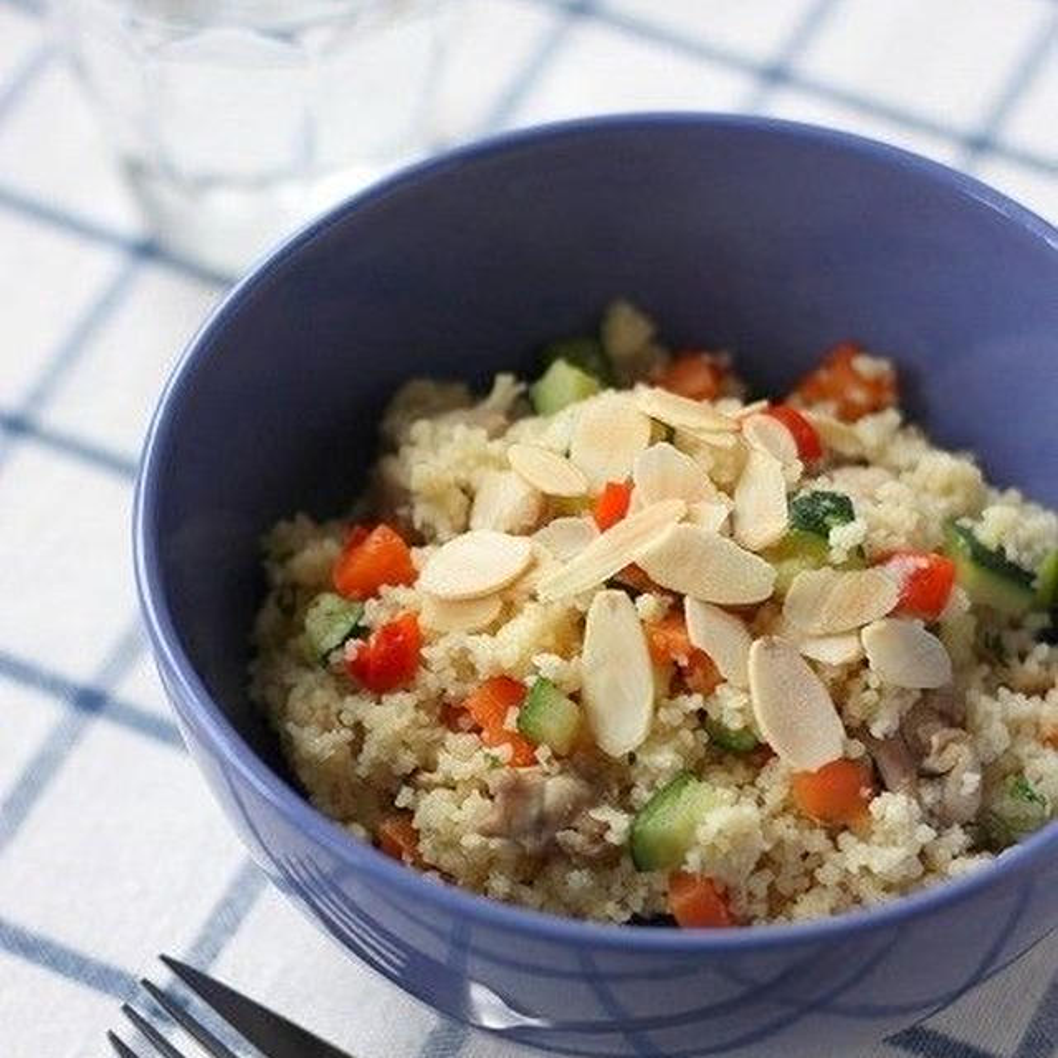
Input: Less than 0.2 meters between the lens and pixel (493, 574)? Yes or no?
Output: No
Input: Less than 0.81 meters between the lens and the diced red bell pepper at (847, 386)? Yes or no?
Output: Yes
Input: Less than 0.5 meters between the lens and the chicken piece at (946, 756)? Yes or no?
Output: Yes
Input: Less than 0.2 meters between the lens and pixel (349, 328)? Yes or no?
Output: No
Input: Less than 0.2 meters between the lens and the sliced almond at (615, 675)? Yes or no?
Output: No
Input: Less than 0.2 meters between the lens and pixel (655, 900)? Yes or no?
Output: No
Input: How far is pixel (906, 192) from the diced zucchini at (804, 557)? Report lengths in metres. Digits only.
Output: 0.061
